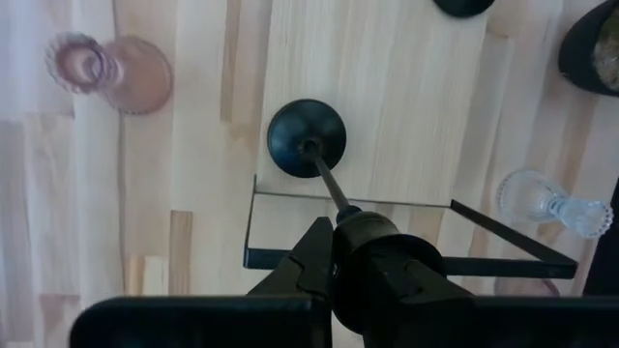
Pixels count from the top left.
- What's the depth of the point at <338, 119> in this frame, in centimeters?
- About 29.2 cm.
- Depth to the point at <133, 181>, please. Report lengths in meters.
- About 0.339 m.
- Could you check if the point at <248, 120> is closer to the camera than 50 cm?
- Yes.
